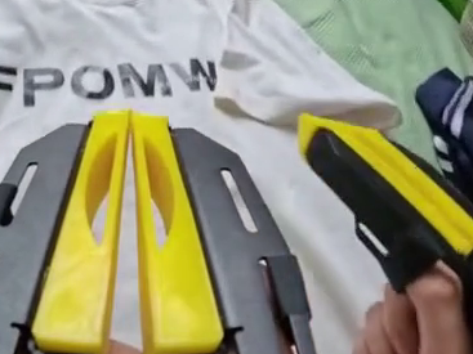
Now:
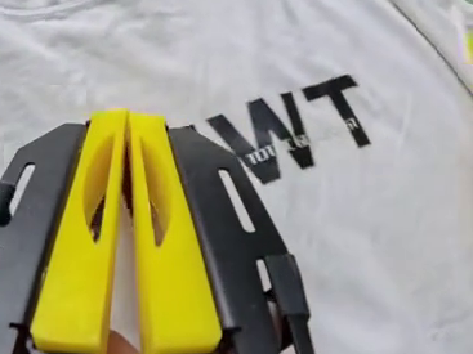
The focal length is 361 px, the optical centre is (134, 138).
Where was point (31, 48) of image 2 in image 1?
[87, 14]
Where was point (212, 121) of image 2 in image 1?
[170, 64]
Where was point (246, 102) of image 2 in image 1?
[189, 61]
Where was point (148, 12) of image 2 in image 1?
[148, 14]
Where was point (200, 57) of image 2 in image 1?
[170, 38]
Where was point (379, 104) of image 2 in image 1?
[263, 79]
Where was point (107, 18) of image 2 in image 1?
[127, 12]
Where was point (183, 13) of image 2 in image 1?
[166, 19]
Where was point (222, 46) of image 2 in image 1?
[182, 37]
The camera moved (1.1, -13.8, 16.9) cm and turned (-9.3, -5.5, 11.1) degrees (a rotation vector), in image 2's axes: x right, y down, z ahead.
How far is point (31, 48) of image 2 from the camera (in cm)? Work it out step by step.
Match in image 1: (87, 14)
Lens distortion: small
Corrected for the turn = (87, 14) rotated by (9.3, 5.5, -11.1) degrees = (90, -45)
Shift in y = -45 − 48 = -93 px
Pixels from centre = -45 − 138 = -183 px
Depth = (focal length × move down − pixels from centre × move ahead) ÷ shift = (361 × (-13.8) − (-183) × 16.9) ÷ (-93) = (-4981.8 − (-3092.7)) ÷ (-93) = -1889.1 ÷ (-93) = 20.3 cm
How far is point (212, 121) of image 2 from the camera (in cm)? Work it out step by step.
Match in image 1: (170, 64)
Lens distortion: small
Corrected for the turn = (170, 64) rotated by (9.3, 5.5, -11.1) degrees = (186, -10)
Shift in y = -10 − 121 = -131 px
Pixels from centre = -10 − 138 = -148 px
Depth = (focal length × move down − pixels from centre × move ahead) ÷ shift = (361 × (-13.8) − (-148) × 16.9) ÷ (-131) = (-4981.8 − (-2501.2)) ÷ (-131) = -2480.6 ÷ (-131) = 18.9 cm
